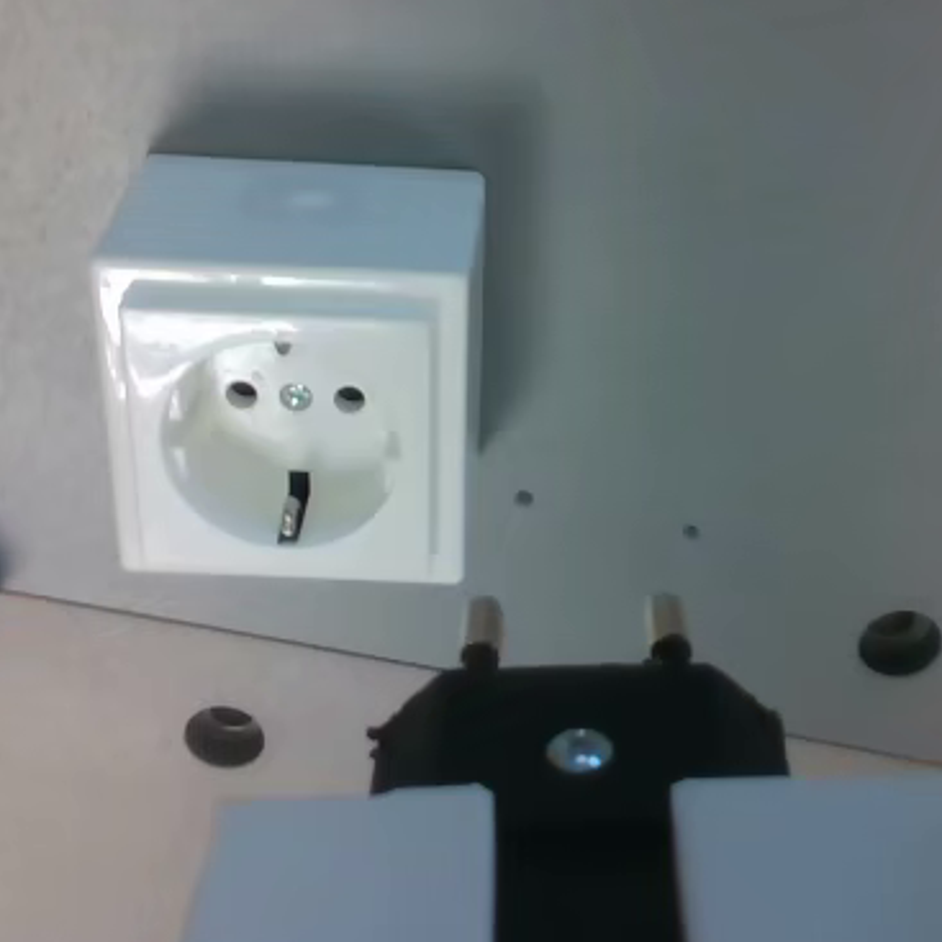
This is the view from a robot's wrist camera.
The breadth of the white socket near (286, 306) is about 6.1 centimetres.
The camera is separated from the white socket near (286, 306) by 25.1 centimetres.
